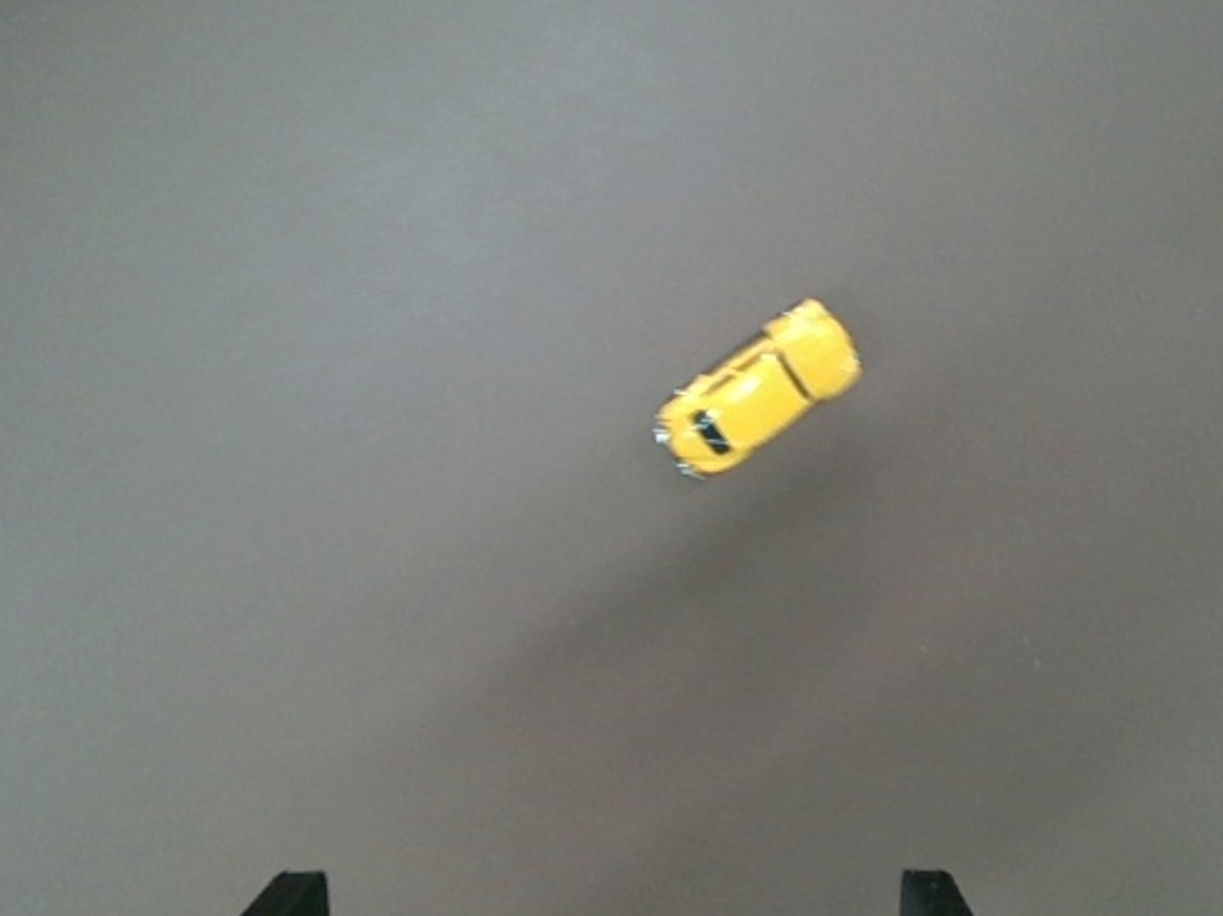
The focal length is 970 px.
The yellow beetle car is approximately 4.6 cm in width.
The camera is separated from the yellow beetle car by 47.8 cm.
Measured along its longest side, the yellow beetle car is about 10.7 cm.
